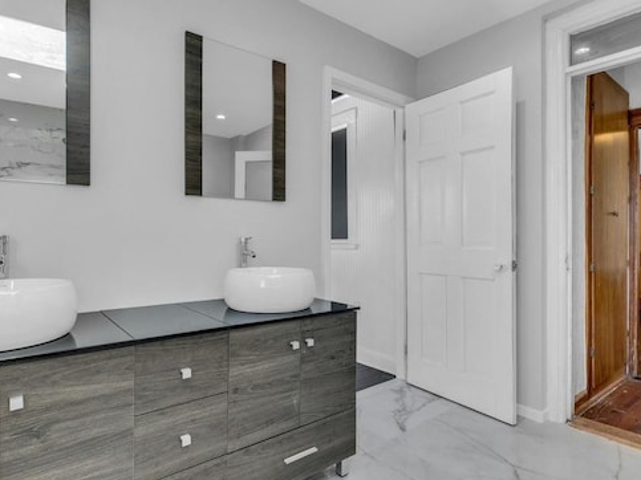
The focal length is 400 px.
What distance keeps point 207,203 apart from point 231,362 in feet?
2.77

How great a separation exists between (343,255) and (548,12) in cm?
227

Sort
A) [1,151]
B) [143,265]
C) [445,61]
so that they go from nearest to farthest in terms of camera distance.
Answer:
[1,151] < [143,265] < [445,61]

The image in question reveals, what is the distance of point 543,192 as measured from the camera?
2.57 meters

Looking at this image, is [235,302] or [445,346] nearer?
[235,302]

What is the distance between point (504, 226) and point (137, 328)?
2.13m

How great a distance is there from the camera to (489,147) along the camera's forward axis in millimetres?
2593

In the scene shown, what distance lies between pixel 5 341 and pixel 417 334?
258cm

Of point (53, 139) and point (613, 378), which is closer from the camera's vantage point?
point (53, 139)

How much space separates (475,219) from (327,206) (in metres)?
0.98

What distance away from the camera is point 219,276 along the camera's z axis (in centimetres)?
204

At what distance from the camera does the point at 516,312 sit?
2.66 meters

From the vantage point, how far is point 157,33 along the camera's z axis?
1.84 m

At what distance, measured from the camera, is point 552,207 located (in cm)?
255

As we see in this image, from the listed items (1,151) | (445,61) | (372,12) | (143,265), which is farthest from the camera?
(445,61)

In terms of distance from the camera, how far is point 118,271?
172cm

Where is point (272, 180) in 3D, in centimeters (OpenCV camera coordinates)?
(-27, -33, 226)

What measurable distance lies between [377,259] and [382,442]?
4.97 ft

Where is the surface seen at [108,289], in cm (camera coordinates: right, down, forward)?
(-91, 21, 169)

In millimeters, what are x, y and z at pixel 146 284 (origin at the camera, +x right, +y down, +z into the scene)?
(-792, 201, 1801)

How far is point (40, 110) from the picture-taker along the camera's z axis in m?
1.53

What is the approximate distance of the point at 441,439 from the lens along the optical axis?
231 cm

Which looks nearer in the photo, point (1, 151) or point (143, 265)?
point (1, 151)
